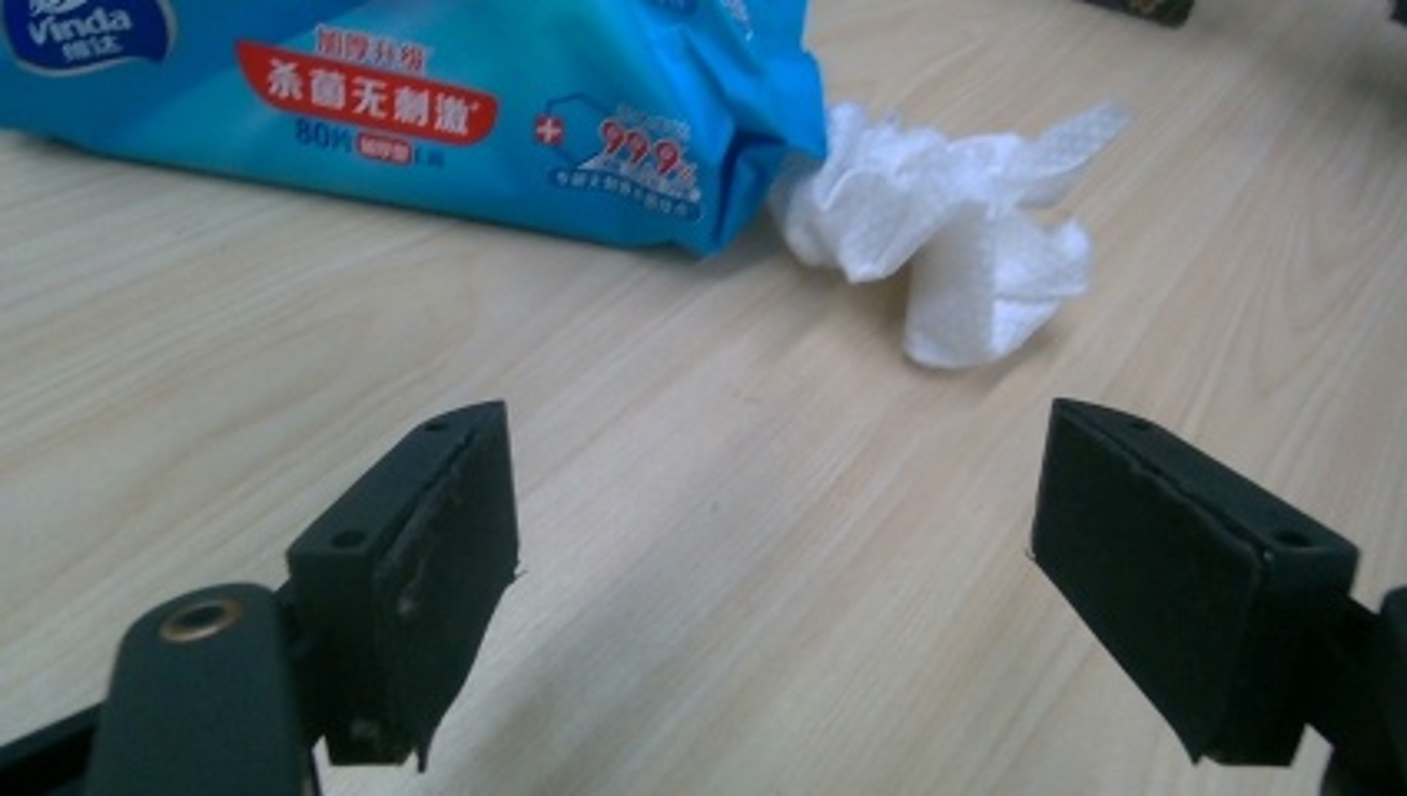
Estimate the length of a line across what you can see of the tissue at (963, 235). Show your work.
True span: about 8.0 cm
Edges: (781, 235), (1086, 235)
Apparent span = 1086 - 781 = 305 px
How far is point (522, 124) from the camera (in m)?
0.17
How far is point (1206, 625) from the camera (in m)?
0.07
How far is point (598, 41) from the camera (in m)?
0.16
